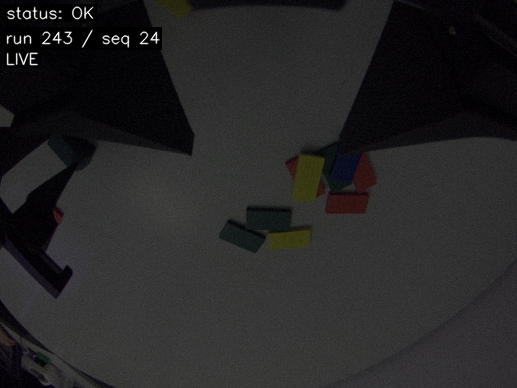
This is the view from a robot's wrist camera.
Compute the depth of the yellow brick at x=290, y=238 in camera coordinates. 23.8 cm.
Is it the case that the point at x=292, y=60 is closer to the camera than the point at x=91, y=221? Yes.
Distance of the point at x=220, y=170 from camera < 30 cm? Yes.
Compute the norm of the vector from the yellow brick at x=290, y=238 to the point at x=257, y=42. 18.1 cm.
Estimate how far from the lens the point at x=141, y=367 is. 42.5 cm.
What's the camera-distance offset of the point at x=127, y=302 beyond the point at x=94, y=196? 8.0 cm.
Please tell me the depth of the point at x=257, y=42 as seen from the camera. 16.1 cm.
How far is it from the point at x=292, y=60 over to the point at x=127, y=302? 36.3 cm.
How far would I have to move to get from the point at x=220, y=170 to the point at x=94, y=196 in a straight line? 14.3 cm.
